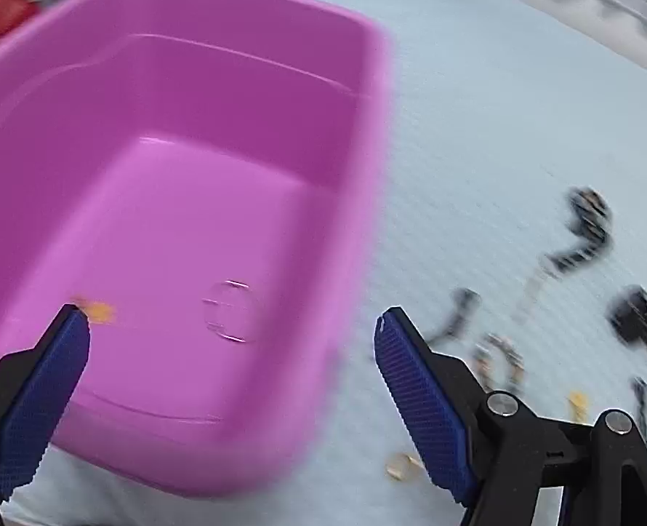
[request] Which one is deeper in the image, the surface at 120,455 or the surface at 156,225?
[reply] the surface at 156,225
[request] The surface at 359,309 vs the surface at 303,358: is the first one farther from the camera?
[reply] yes
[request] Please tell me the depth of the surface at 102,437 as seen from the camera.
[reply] 12.1 cm
